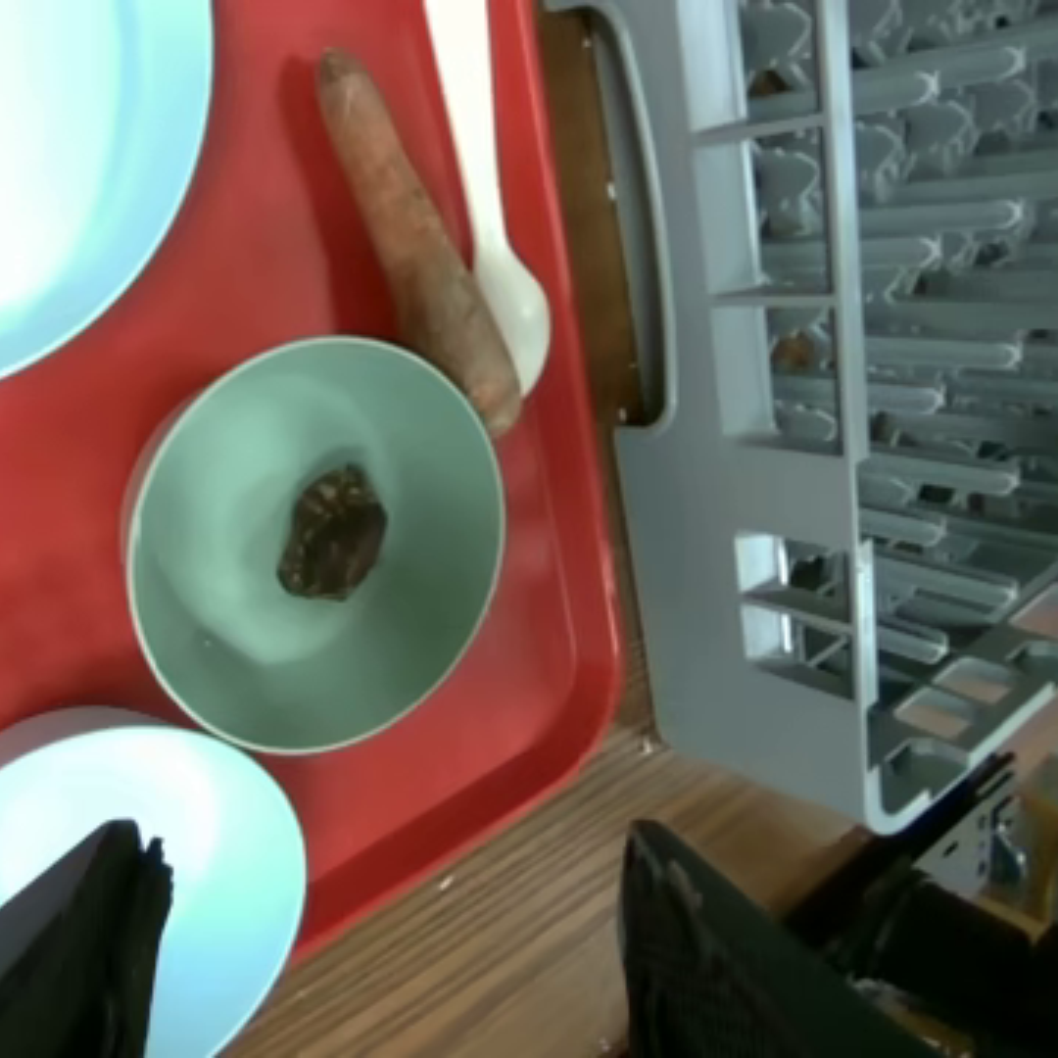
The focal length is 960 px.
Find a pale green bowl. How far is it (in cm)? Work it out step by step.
Pixel: (295, 674)
Opposite edges: (315, 339), (315, 750)
Size in the image = 750 - 339 = 411 px
Real size ≈ 12.3 cm
Distance = focal length × real size / size in the image = 960 × 12.3 / 411 = 28.7 cm
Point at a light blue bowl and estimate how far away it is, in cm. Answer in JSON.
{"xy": [236, 900], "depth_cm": 29.7}
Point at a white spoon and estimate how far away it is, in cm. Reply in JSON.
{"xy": [498, 280], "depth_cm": 32.4}
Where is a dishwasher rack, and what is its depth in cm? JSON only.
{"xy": [1021, 119], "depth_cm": 45.2}
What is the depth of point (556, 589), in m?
0.38
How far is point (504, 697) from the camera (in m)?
0.38
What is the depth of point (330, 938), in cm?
34.2
